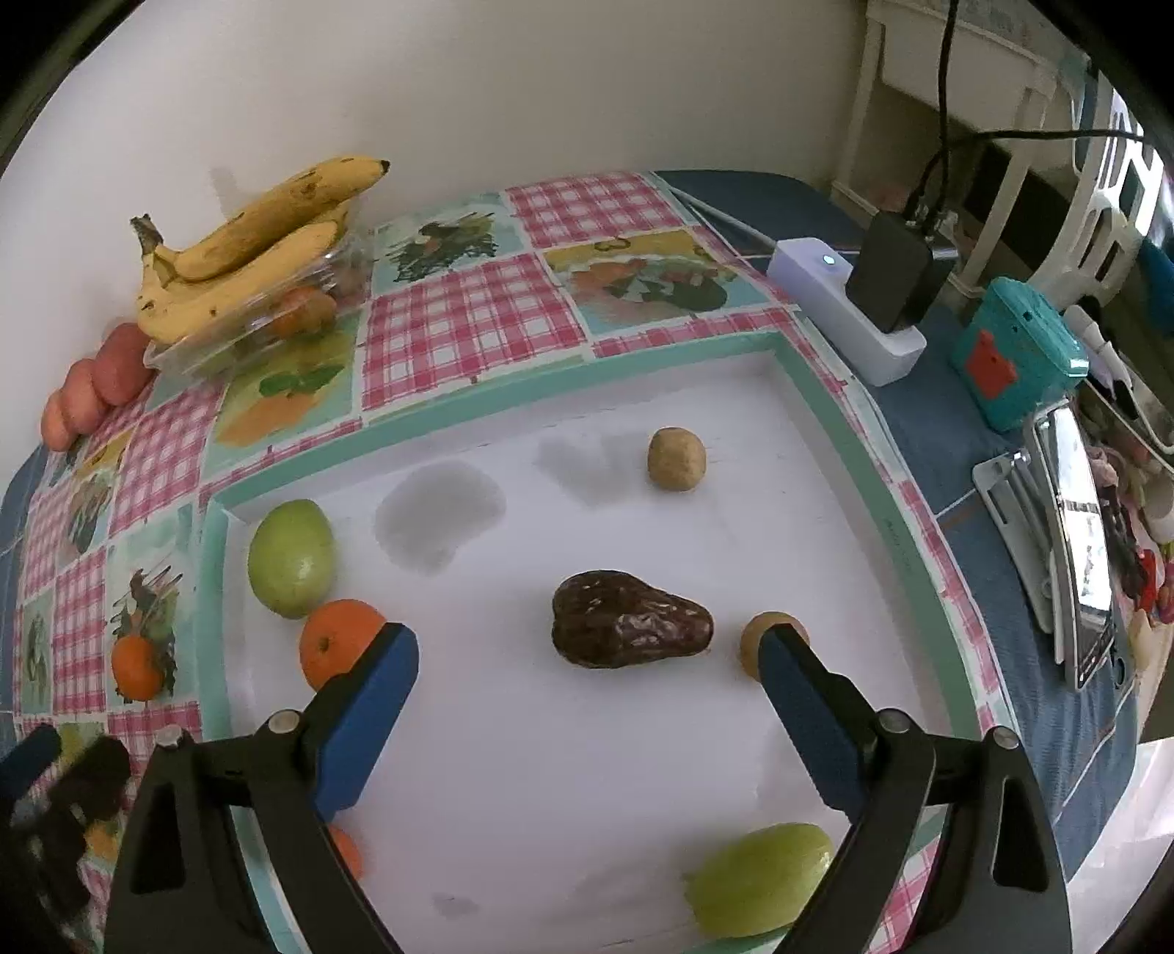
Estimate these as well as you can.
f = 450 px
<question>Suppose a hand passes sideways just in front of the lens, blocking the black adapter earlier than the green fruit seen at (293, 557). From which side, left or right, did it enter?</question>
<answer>right</answer>
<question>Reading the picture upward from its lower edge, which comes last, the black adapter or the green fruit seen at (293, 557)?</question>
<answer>the black adapter</answer>
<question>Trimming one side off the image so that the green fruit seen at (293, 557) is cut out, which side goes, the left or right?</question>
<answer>left</answer>
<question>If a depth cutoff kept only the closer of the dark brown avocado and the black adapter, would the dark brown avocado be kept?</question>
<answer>yes</answer>
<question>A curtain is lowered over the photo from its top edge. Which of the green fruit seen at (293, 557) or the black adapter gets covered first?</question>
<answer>the black adapter</answer>
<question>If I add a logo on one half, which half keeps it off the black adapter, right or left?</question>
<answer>left</answer>
